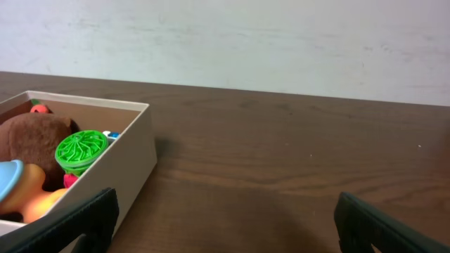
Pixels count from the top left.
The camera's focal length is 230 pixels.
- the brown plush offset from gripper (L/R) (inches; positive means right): -8.6
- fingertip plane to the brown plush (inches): 6.3
